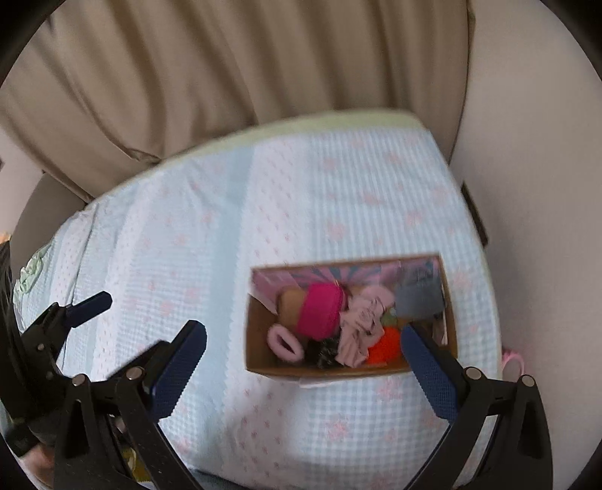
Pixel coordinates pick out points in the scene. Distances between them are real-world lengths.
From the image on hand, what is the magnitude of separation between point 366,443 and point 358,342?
0.201 metres

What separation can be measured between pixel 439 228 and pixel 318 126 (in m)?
0.487

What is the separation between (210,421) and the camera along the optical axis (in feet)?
1.193

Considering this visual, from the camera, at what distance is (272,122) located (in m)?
0.726

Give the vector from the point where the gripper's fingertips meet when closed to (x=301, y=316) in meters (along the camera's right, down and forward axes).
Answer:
(-0.003, 0.065, 0.250)

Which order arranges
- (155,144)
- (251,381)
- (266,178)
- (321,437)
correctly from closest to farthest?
(321,437) < (251,381) < (266,178) < (155,144)

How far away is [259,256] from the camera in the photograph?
503mm

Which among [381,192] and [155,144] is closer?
[381,192]

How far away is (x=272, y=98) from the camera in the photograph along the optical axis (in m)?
0.661

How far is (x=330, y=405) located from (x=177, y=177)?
2.705 feet

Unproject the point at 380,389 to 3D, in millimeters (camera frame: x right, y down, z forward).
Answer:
(133, 228, 329)

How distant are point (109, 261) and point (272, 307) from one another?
71.0 centimetres

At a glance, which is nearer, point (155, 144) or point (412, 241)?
point (412, 241)

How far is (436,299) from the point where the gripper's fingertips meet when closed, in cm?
25.3

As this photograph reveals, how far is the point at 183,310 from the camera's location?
1.610 feet

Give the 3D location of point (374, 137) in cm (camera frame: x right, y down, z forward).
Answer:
(20.7, -34.5, 58.0)

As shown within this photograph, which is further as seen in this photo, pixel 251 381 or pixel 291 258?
pixel 291 258

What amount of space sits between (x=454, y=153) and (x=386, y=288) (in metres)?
0.695

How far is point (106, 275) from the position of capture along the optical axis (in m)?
0.612

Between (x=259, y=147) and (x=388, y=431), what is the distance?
2.612 feet

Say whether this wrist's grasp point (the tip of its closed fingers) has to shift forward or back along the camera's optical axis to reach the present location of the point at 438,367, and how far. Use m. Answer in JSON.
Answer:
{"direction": "back", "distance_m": 0.057}

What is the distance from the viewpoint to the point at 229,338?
0.444 metres

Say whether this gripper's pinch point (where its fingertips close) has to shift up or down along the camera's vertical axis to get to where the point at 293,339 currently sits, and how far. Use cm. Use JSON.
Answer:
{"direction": "down", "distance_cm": 10.2}

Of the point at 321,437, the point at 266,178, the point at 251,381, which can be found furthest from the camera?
the point at 266,178

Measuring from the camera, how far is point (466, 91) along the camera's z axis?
1.436 feet

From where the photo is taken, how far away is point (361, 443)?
0.955 ft

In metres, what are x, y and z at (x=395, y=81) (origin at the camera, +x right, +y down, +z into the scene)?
(0.317, -0.600, 0.571)
